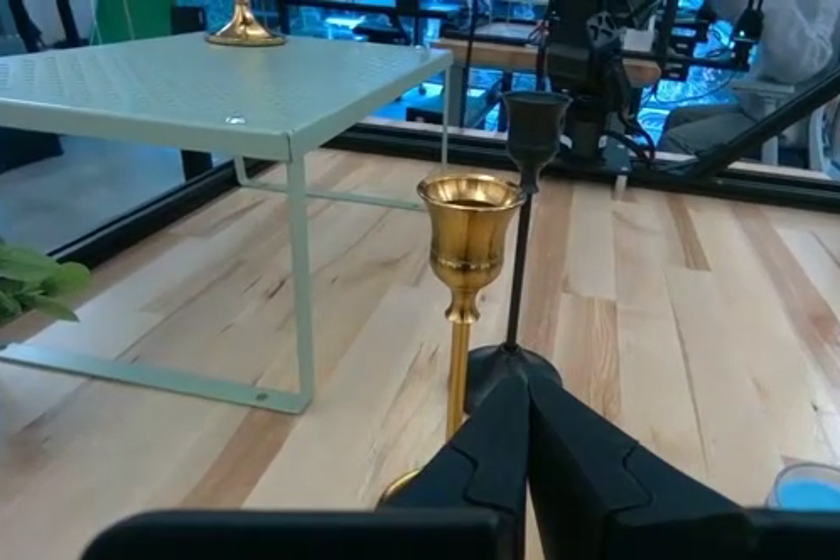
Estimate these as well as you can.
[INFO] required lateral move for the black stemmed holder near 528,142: right
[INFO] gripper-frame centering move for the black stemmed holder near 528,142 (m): 0.01 to the right, then 0.04 up
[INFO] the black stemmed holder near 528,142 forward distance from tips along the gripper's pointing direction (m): 0.17
